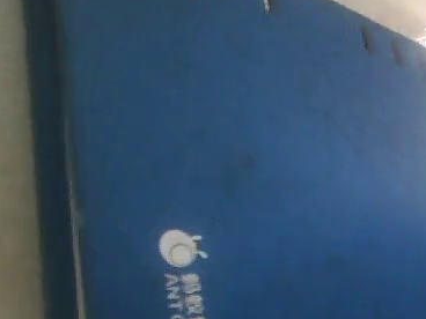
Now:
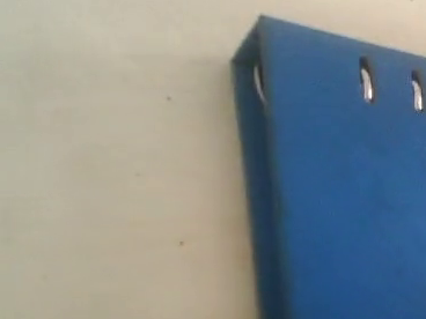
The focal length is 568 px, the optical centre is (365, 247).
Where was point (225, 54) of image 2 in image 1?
out of view
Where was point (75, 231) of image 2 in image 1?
out of view
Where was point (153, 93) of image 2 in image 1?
out of view
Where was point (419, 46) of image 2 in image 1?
out of view
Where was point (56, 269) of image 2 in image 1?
out of view
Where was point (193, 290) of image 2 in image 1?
out of view
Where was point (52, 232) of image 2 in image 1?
out of view
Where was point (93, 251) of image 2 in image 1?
out of view
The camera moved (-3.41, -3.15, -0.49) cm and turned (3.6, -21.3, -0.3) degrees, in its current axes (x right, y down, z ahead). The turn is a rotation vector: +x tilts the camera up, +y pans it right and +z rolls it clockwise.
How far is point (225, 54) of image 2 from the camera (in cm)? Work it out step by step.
Match in image 1: out of view, so can't triangulate
Estimated depth ≈ 16.9 cm
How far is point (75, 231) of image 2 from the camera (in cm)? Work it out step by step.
Match in image 1: out of view, so can't triangulate
Estimated depth ≈ 13.2 cm
